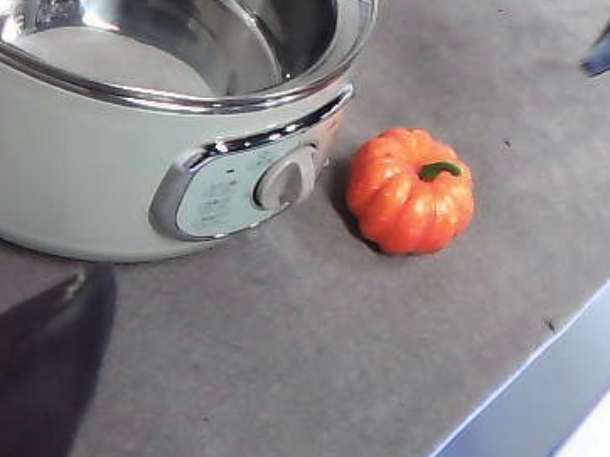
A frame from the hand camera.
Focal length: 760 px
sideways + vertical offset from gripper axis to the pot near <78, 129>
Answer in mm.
Move 122 millimeters left and 38 millimeters down.

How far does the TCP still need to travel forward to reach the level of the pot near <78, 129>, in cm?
It's 18.0 centimeters.

